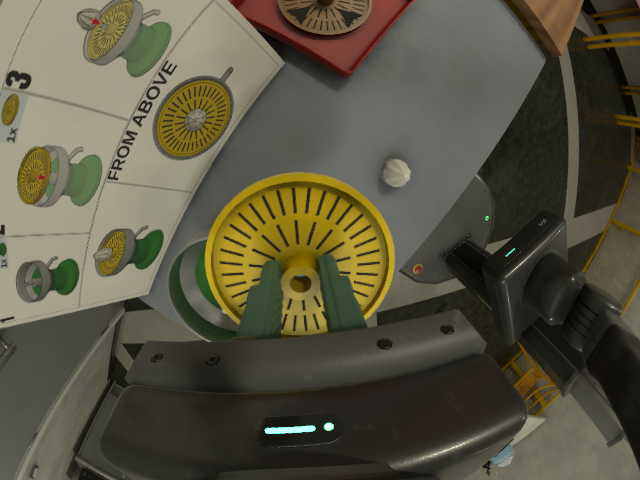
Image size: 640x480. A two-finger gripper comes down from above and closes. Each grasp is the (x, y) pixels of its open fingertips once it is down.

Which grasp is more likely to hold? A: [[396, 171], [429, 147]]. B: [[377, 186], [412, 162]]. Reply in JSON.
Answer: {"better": "B", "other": "finger_hits_object"}

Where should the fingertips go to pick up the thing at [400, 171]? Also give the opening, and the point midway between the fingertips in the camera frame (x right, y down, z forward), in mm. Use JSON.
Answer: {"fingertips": [[374, 174], [412, 169]], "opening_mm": 56, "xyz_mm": [100, -91, 322]}

